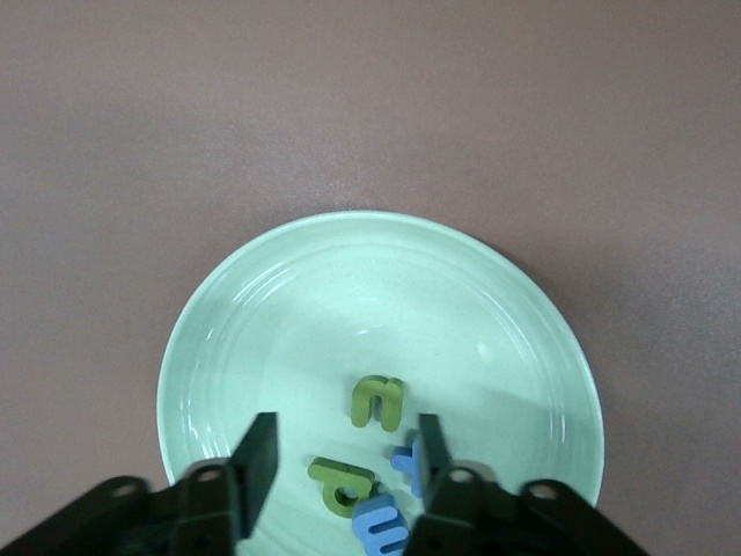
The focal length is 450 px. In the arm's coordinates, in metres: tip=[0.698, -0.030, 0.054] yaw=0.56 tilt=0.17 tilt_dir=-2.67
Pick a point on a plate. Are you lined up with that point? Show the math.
Plate: at (332, 300)
Going straight down, the gripper lands at: (368, 408)
Error right in the picture ~ -0.017 m
Error up in the picture ~ 0.050 m
Picture right, in the arm's axes = (cos(yaw), sin(yaw)) = (cos(0.56), sin(0.56)) = (0.847, 0.531)
Picture up, in the arm's axes = (-sin(yaw), cos(yaw)) = (-0.531, 0.847)
Move = error right * picture right + error up * picture up = -0.017 * (0.847, 0.531) + 0.050 * (-0.531, 0.847) = (-0.041, 0.033) m
Target = tip + move = (0.698, -0.030) + (-0.041, 0.033) = (0.657, 0.003) m
Length of the move = sqrt((-0.041)**2 + 0.033**2) = 0.053 m
Lined up (within 0.02 m)? 0.053 >= 0.02, so no
